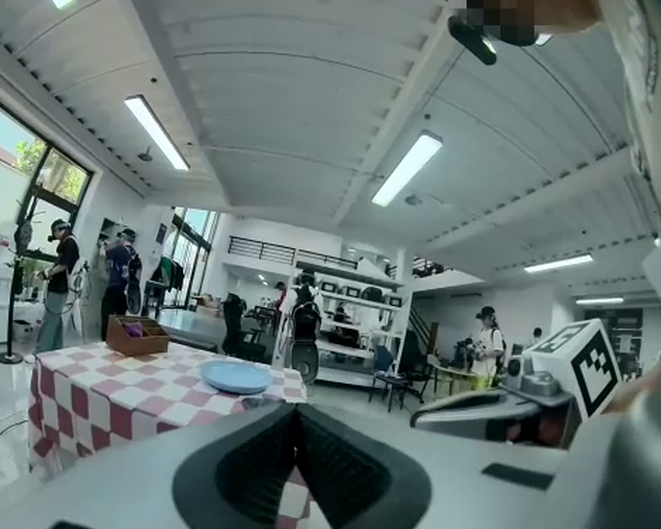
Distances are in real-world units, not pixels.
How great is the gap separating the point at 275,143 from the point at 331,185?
101.9 centimetres

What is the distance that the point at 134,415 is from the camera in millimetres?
259

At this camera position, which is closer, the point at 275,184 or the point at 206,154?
the point at 206,154

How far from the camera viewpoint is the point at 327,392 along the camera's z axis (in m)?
2.693

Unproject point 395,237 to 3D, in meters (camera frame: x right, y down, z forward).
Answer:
(1.247, -0.527, 4.153)

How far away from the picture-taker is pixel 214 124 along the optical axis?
2.046 m

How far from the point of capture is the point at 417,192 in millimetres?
2876

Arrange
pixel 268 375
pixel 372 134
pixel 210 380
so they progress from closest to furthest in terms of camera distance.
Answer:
pixel 210 380, pixel 268 375, pixel 372 134

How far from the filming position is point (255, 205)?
3745 millimetres

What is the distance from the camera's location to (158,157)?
2.504 meters

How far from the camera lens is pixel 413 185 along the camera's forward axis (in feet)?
9.012

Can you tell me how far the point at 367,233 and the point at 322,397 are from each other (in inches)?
114.53

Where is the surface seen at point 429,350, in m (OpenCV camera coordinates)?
(2.533, 2.062, 4.937)

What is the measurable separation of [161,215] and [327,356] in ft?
15.405

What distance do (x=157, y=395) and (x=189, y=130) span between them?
256.0cm

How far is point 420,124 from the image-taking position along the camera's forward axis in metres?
1.841

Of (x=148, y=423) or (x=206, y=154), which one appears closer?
(x=148, y=423)

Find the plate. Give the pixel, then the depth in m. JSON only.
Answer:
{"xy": [237, 378], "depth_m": 0.606}
